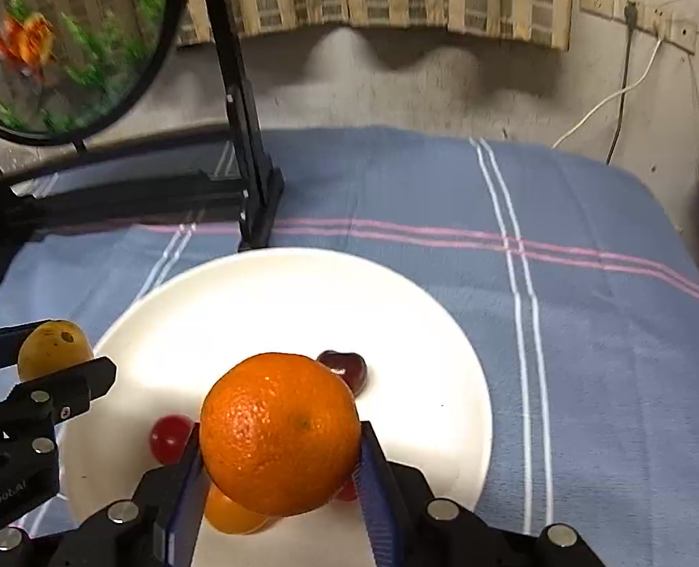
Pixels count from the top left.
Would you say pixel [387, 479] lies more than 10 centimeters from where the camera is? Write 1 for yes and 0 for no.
0
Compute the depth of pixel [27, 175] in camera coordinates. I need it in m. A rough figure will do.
~0.34 meters
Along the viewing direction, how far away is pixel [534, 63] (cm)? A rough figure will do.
~77 centimeters
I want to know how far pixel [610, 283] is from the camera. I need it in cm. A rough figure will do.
~29 centimeters
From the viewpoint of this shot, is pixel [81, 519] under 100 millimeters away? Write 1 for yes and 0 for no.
0
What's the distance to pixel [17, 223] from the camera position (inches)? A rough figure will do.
~15 inches
